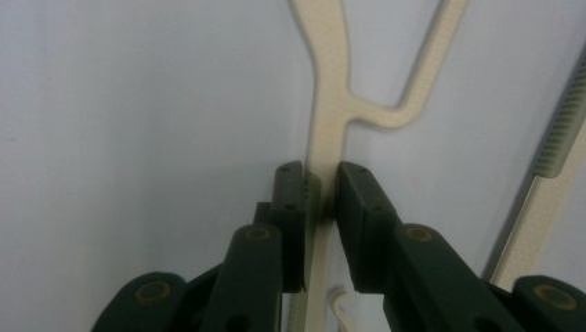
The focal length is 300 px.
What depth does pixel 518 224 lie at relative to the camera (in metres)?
0.09

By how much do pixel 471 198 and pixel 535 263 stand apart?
28 millimetres

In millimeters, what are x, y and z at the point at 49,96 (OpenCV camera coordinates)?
(-73, -21, 89)

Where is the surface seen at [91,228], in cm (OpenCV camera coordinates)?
(-7.5, 2.3, 11.2)

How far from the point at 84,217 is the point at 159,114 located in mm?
56

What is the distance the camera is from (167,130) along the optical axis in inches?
3.56

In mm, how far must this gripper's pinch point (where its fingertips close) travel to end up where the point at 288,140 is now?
29

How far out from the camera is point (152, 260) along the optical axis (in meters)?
0.11

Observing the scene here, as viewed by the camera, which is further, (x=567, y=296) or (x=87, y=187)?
(x=87, y=187)

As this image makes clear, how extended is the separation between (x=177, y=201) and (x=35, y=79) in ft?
0.18

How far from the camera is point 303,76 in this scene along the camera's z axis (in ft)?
0.29

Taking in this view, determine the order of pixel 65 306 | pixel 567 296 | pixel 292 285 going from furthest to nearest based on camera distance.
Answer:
1. pixel 65 306
2. pixel 292 285
3. pixel 567 296

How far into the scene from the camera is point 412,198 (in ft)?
0.30

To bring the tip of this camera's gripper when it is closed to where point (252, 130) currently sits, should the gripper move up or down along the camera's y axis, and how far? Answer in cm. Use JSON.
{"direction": "up", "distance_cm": 1.9}

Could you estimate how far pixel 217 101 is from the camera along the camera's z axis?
89 millimetres

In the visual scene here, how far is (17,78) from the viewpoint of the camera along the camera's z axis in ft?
0.30

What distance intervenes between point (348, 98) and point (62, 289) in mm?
129

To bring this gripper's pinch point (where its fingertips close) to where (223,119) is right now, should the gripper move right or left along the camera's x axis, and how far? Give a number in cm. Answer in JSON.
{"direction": "left", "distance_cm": 2.9}

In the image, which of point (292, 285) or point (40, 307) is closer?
point (292, 285)

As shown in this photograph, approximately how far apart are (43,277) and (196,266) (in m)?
0.06

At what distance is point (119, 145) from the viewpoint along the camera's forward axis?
0.10 metres

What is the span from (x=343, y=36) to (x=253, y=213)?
0.06m

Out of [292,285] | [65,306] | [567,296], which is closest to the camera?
[567,296]

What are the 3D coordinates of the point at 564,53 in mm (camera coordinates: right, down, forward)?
(91, -38, 100)

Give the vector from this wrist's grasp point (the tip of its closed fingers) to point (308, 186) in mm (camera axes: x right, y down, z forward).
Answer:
(-4, -2, -21)

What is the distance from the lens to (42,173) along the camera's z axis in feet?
0.36

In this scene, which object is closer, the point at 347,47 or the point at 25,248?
the point at 347,47
